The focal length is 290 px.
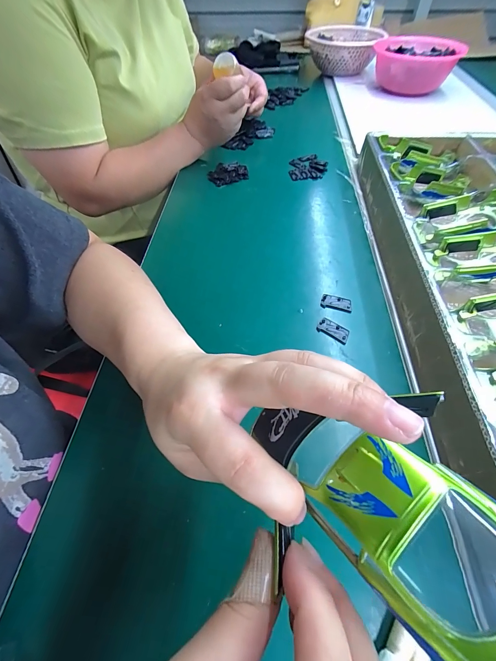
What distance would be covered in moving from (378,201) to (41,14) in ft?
1.554

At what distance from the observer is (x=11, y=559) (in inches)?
8.00

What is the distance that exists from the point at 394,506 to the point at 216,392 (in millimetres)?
79

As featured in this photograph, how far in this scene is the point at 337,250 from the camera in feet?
1.249

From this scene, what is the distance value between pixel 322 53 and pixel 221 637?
3.279 feet

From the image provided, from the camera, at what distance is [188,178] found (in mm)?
525

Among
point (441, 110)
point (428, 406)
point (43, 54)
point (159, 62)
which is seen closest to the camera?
point (428, 406)

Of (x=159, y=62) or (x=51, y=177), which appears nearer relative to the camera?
(x=51, y=177)

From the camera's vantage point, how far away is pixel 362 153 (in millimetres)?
479

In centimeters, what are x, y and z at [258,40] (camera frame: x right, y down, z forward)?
(3.1, -82.9, 83.5)

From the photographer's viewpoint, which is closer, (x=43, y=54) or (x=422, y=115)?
(x=43, y=54)

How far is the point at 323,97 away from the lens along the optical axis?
2.199 feet

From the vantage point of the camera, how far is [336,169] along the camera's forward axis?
1.663 ft

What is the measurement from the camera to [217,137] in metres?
0.487

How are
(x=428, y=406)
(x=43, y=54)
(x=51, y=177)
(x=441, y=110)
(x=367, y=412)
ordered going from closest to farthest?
1. (x=367, y=412)
2. (x=428, y=406)
3. (x=43, y=54)
4. (x=51, y=177)
5. (x=441, y=110)

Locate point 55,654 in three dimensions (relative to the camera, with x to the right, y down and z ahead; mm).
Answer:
(-117, 198, 178)

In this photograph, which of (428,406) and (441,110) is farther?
(441,110)

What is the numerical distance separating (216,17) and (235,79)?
0.860m

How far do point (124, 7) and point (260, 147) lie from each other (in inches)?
11.16

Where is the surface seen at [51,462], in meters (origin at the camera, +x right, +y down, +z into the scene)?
(-0.161, 0.108, 0.238)

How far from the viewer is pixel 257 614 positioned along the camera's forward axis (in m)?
0.106

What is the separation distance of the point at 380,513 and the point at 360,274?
30.7 centimetres

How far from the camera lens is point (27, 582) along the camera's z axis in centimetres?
20.5
